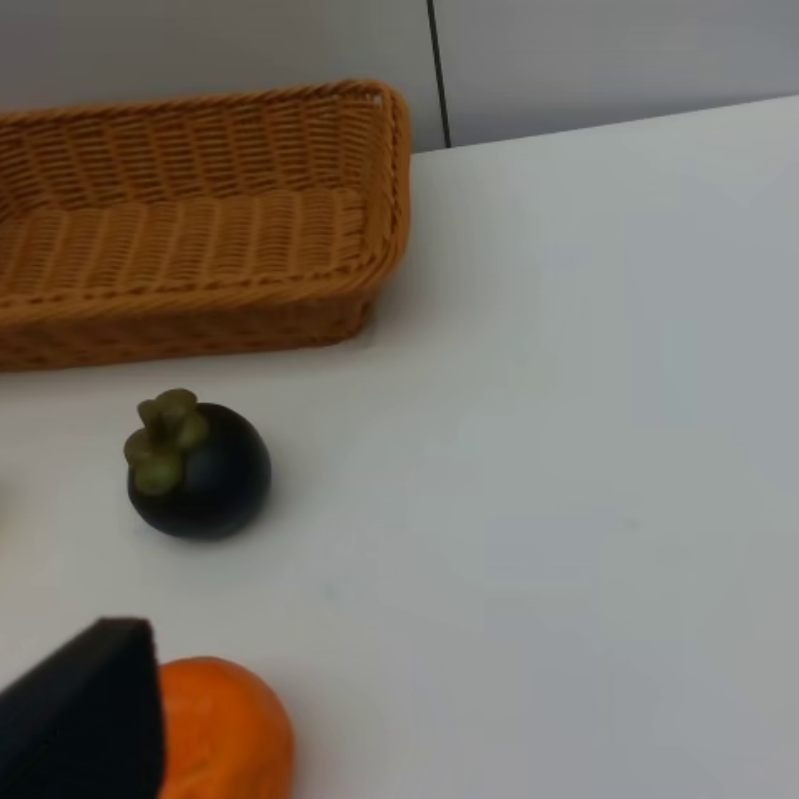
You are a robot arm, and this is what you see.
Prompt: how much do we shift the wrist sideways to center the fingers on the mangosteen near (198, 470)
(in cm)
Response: 12.7 left

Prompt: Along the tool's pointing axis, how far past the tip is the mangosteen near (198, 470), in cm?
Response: 29.9

